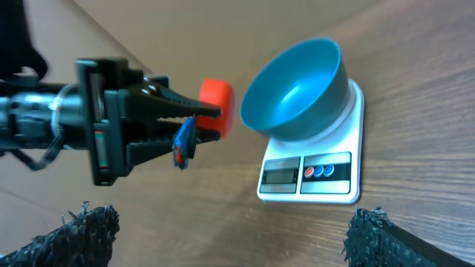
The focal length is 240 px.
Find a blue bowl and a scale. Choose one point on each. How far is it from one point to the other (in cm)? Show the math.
Blue bowl: at (295, 96), depth ≈ 41.4 cm
Scale: at (310, 166), depth ≈ 33.0 cm
Difference in the image plane ≈ 10.8 cm
Depth difference = 41.4 - 33.0 = 8.4 cm
Total distance = sqrt(difference in the image plane^2 + depth difference^2) = sqrt(10.8^2 + 8.4^2) = 13.7 cm
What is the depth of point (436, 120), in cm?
27.2
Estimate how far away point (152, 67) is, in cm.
94.1
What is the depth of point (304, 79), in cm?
40.9
